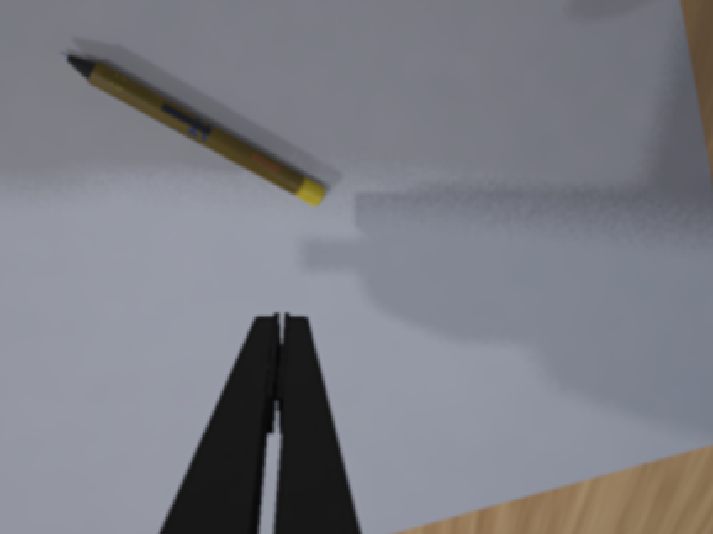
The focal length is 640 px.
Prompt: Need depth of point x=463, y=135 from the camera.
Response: 21 centimeters

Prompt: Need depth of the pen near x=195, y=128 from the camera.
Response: 20 centimeters

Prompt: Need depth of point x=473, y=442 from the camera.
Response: 31 centimeters

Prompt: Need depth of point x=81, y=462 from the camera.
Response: 31 centimeters

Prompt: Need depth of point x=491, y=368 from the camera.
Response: 28 centimeters

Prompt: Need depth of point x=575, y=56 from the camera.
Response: 19 centimeters

